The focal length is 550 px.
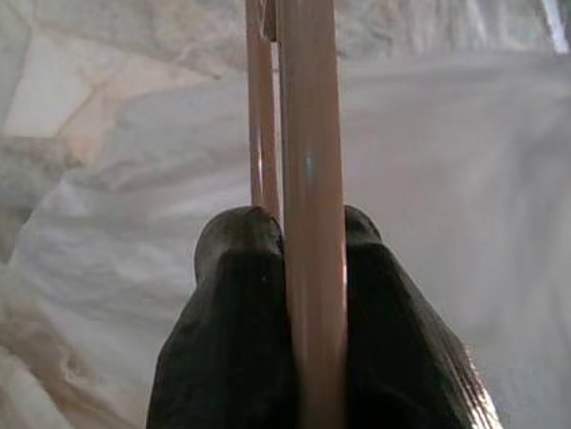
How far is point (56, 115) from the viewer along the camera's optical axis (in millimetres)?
803

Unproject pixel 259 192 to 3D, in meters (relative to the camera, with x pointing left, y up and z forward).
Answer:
(0.009, 0.007, 0.179)

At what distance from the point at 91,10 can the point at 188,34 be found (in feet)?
0.590

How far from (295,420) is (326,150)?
0.096 feet

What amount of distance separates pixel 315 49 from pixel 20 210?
0.795 metres

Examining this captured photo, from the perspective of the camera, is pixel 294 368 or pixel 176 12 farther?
pixel 176 12

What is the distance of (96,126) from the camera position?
2.765 ft

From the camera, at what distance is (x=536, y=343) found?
25.7cm

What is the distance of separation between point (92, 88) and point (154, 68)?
4.79 inches

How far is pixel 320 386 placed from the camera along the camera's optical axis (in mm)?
60

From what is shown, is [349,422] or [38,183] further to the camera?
[38,183]

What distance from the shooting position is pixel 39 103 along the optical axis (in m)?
0.788

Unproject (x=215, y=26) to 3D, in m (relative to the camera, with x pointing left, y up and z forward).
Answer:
(0.131, 0.347, 1.012)

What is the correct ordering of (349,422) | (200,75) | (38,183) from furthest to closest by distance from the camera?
(200,75), (38,183), (349,422)

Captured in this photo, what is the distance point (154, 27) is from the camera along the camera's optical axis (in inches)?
36.37

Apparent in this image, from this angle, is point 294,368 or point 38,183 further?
point 38,183

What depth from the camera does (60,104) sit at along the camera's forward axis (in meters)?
0.808

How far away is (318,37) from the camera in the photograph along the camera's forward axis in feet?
0.209

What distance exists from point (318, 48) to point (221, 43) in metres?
1.005

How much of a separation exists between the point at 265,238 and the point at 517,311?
21.7cm

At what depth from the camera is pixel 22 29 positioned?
78.0 cm

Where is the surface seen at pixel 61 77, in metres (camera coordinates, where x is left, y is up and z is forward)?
(0.343, 0.209, 0.812)

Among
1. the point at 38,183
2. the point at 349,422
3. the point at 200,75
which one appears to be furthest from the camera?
the point at 200,75
